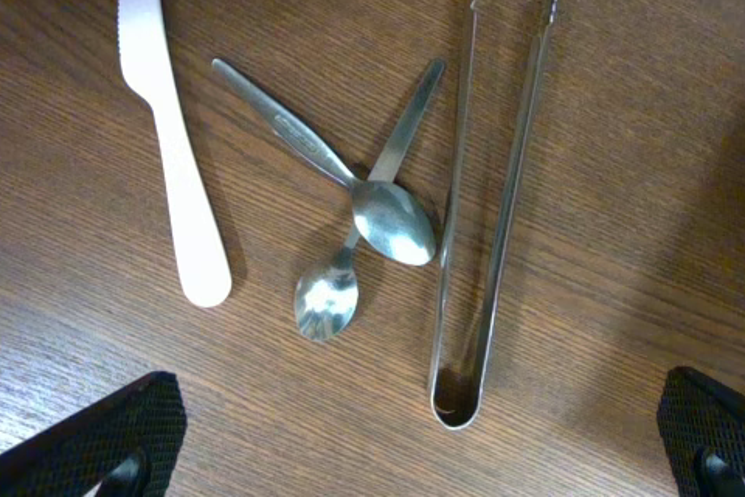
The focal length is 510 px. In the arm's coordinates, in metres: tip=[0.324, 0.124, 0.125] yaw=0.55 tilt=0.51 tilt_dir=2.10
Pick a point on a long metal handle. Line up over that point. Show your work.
Long metal handle: pixel (308, 145)
Spot straight below the gripper: (418, 308)
Gap right in the picture: about -0.051 m
Gap up in the picture: about 0.074 m
Picture right, in the arm's axes = (cos(yaw), sin(yaw)) = (cos(0.55), sin(0.55)) = (0.853, 0.523)
Picture up, in the arm's axes = (-sin(yaw), cos(yaw)) = (-0.523, 0.853)
Move = gap right * picture right + gap up * picture up = -0.051 * (0.853, 0.523) + 0.074 * (-0.523, 0.853) = (-0.082, 0.036) m
Target = tip + move = (0.324, 0.124) + (-0.082, 0.036) = (0.242, 0.160) m
Distance to move = sqrt((-0.082)^2 + 0.036^2) = 0.090 m
Lined up to begin with (within 0.02 m)? 0.090 >= 0.02, so no
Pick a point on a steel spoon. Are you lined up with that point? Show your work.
Steel spoon: pixel (390, 218)
Spot straight below the gripper: (418, 308)
Gap right in the picture: about -0.013 m
Gap up in the picture: about 0.041 m
Picture right, in the arm's axes = (cos(yaw), sin(yaw)) = (cos(0.55), sin(0.55)) = (0.853, 0.523)
Picture up, in the arm's axes = (-sin(yaw), cos(yaw)) = (-0.523, 0.853)
Move = gap right * picture right + gap up * picture up = -0.013 * (0.853, 0.523) + 0.041 * (-0.523, 0.853) = (-0.033, 0.028) m
Target = tip + move = (0.324, 0.124) + (-0.033, 0.028) = (0.291, 0.152) m
Distance to move = sqrt((-0.033)^2 + 0.028^2) = 0.043 m
Lined up (within 0.02 m)? 0.043 >= 0.02, so no
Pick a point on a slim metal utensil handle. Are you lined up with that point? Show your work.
Slim metal utensil handle: pixel (457, 417)
Spot straight below the gripper: (418, 308)
Gap right in the picture: about 0.018 m
Gap up in the picture: about -0.050 m
Picture right, in the arm's axes = (cos(yaw), sin(yaw)) = (cos(0.55), sin(0.55)) = (0.853, 0.523)
Picture up, in the arm's axes = (-sin(yaw), cos(yaw)) = (-0.523, 0.853)
Move = gap right * picture right + gap up * picture up = 0.018 * (0.853, 0.523) + (-0.050) * (-0.523, 0.853) = (0.042, -0.033) m
Target = tip + move = (0.324, 0.124) + (0.042, -0.033) = (0.366, 0.091) m
Distance to move = sqrt(0.042^2 + (-0.033)^2) = 0.053 m
Lined up (within 0.02 m)? 0.053 >= 0.02, so no
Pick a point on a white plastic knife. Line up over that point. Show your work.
White plastic knife: pixel (146, 64)
Spot straight below the gripper: (418, 308)
Gap right in the picture: about -0.125 m
Gap up in the picture: about 0.108 m
Picture right, in the arm's axes = (cos(yaw), sin(yaw)) = (cos(0.55), sin(0.55)) = (0.853, 0.523)
Picture up, in the arm's axes = (-sin(yaw), cos(yaw)) = (-0.523, 0.853)
Move = gap right * picture right + gap up * picture up = -0.125 * (0.853, 0.523) + 0.108 * (-0.523, 0.853) = (-0.163, 0.027) m
Target = tip + move = (0.324, 0.124) + (-0.163, 0.027) = (0.161, 0.151) m
Distance to move = sqrt((-0.163)^2 + 0.027^2) = 0.165 m
Lined up to begin with (within 0.02 m)? 0.165 >= 0.02, so no
